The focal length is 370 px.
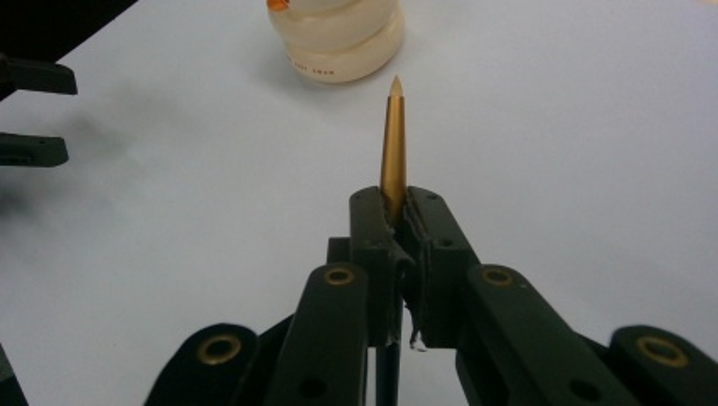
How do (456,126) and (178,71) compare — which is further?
(178,71)

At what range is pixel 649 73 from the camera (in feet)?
0.811

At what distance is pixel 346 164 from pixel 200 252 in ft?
0.392

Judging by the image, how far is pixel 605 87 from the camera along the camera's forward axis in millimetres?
249

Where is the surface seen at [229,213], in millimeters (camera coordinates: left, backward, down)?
(94, -268, 8)

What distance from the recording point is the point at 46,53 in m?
0.493

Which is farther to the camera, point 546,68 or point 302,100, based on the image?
point 302,100

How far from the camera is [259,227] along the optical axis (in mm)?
257

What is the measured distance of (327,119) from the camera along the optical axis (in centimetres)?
28.9

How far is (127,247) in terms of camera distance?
0.272 m

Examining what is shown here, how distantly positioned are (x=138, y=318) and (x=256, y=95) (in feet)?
0.643

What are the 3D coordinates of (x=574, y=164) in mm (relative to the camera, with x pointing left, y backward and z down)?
(-135, -228, -24)

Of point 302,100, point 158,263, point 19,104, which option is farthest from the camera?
point 19,104

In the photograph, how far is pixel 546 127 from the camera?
0.245 m

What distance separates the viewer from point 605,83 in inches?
9.87

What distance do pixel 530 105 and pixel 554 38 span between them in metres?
0.069

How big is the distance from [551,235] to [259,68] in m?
0.276
